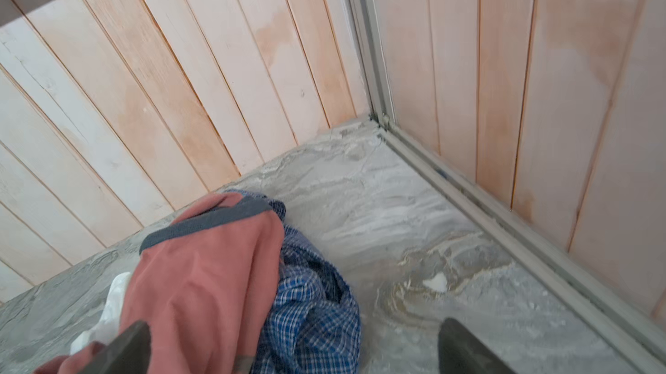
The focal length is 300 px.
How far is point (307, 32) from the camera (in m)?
0.489
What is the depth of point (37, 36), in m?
0.399
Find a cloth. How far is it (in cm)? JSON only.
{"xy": [321, 317], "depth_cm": 23.6}
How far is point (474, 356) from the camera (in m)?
0.076
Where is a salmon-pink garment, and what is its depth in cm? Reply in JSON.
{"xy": [203, 284], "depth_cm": 20.9}
